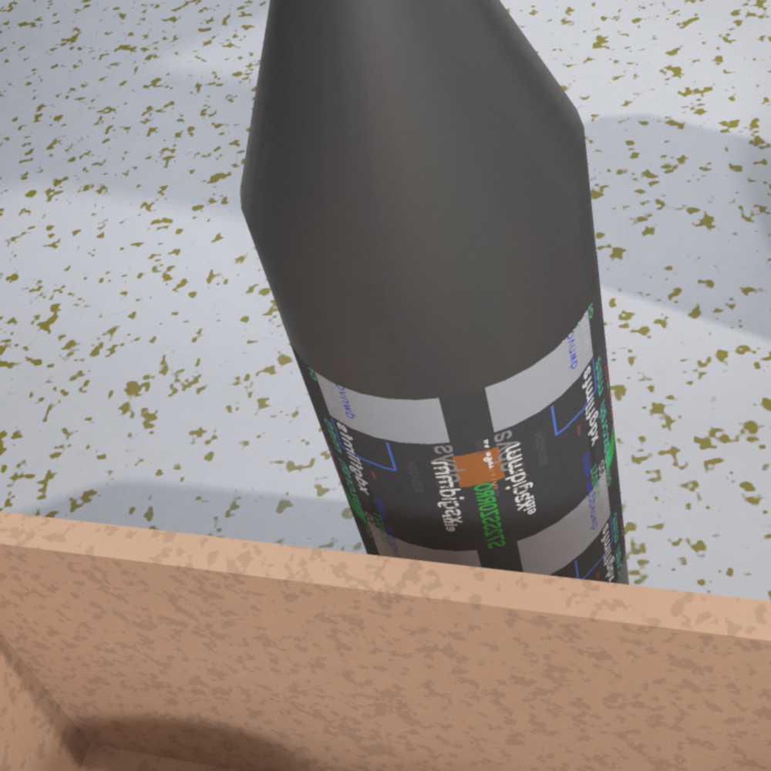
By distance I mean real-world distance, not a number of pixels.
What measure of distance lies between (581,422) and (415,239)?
0.259ft

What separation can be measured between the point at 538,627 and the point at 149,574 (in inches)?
3.72

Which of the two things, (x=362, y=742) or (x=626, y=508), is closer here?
(x=362, y=742)

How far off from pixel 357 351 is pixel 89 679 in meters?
0.154

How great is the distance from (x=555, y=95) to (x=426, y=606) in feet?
0.371

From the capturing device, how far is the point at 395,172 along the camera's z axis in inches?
9.20

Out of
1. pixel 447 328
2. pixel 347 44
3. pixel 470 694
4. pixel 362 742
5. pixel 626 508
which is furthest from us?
pixel 626 508

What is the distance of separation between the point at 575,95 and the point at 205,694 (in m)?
0.357

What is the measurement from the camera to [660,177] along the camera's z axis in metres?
0.532

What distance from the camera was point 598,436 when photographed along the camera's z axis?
307mm

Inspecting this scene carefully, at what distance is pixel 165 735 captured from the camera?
0.374m

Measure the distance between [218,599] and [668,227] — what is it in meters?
0.290

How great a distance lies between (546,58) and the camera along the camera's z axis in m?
0.609

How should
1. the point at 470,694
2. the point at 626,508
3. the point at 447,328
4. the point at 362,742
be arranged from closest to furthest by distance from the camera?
the point at 447,328 → the point at 470,694 → the point at 362,742 → the point at 626,508

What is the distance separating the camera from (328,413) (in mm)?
293

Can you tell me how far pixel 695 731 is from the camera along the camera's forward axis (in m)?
0.284

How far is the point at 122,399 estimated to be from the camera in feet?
1.659

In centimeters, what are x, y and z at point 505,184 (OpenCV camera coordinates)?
(2.3, -3.9, 24.0)

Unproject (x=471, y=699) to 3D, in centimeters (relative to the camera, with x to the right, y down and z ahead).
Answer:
(2.1, 7.7, 30.2)

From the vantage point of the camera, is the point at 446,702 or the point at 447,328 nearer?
the point at 447,328

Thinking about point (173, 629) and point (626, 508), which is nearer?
point (173, 629)

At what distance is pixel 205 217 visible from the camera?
577mm

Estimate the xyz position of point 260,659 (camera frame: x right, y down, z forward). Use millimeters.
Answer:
(-32, 70, 316)
